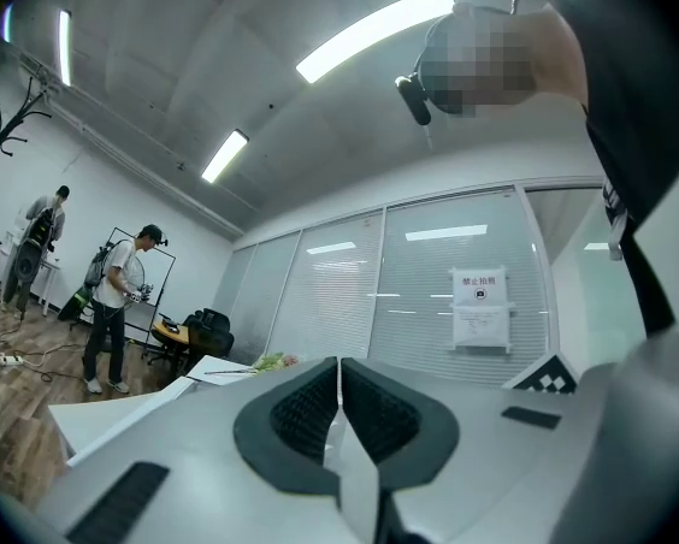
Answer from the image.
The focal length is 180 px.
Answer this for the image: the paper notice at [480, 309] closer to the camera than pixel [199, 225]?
yep

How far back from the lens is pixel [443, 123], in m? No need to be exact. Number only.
1.63

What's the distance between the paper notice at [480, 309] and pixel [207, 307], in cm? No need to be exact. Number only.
451

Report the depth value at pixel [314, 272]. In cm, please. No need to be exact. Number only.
194

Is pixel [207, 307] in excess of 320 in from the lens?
nope

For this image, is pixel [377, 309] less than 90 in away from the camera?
yep

